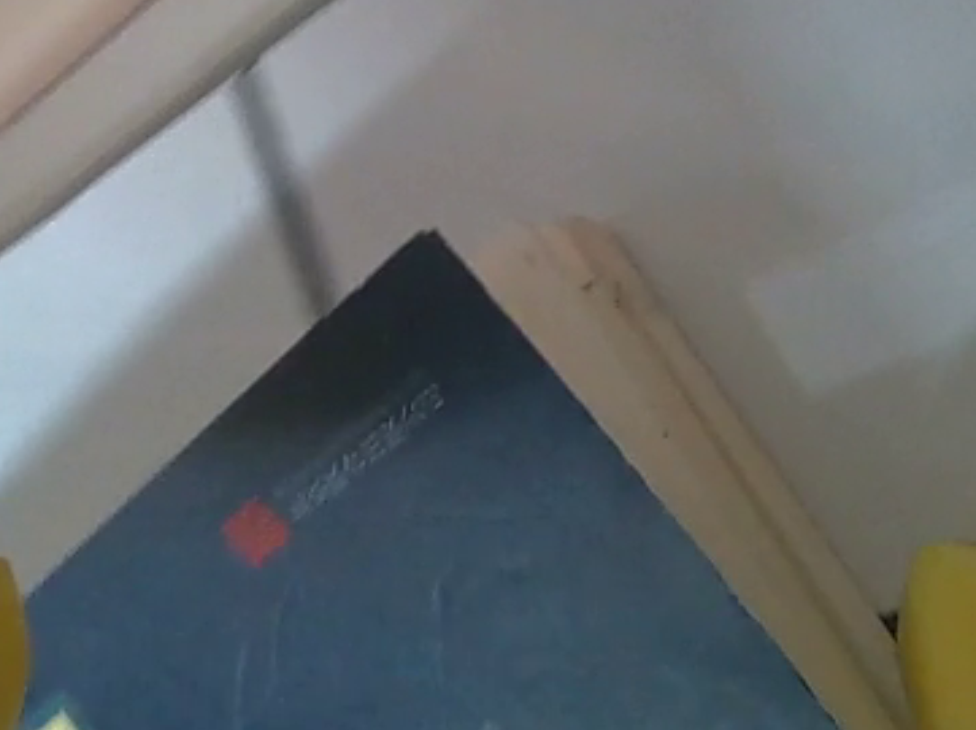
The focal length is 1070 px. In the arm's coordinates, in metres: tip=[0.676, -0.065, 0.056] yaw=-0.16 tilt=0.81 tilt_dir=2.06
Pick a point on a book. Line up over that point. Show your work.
Book: pixel (401, 612)
Going straight down, the gripper lands at: (485, 596)
Offset right in the image ≈ -0.009 m
Offset up in the image ≈ -0.002 m
Image right, in the arm's axes = (cos(yaw), sin(yaw)) = (cos(-0.16), sin(-0.16)) = (0.987, -0.159)
Image up, in the arm's axes = (-sin(yaw), cos(yaw)) = (0.159, 0.987)
Move = offset right × image right + offset up × image up = -0.009 × (0.987, -0.159) + (-0.002) × (0.159, 0.987) = (-0.009, -0.001) m
Target = tip + move = (0.676, -0.065) + (-0.009, -0.001) = (0.667, -0.066) m
Distance to move = √((-0.009)² + (-0.001)²) = 0.009 m
Lined up already (within 0.02 m)? 0.009 < 0.02, so yes
